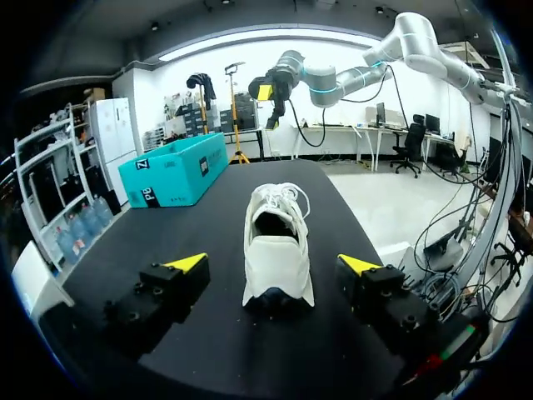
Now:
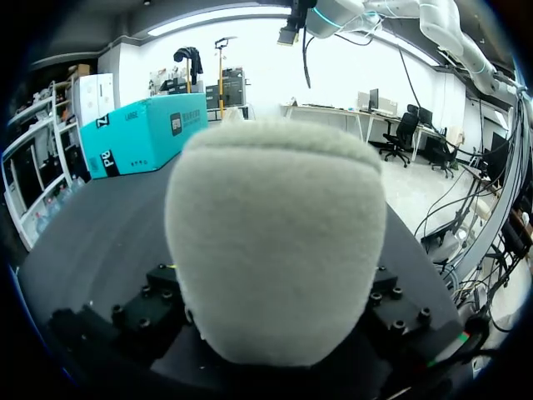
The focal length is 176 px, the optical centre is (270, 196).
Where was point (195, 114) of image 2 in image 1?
[217, 154]
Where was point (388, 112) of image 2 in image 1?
[396, 123]
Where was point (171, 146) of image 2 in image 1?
[202, 184]
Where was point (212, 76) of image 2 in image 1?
[225, 101]
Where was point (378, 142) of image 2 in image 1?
[388, 154]
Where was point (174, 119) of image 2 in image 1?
[202, 163]
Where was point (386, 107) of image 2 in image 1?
[393, 119]
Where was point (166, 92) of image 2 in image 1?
[181, 117]
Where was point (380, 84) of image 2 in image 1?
[385, 96]
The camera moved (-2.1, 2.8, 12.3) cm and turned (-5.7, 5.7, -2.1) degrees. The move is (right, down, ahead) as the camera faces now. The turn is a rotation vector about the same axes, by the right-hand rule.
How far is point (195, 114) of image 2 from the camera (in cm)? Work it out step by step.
In image 1: (217, 154)
Lens distortion: too large to triangulate
Depth by eye ≈ 49.8 cm
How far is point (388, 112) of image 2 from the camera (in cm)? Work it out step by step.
In image 1: (396, 123)
Lens distortion: too large to triangulate
Depth by eye ≈ 258.3 cm
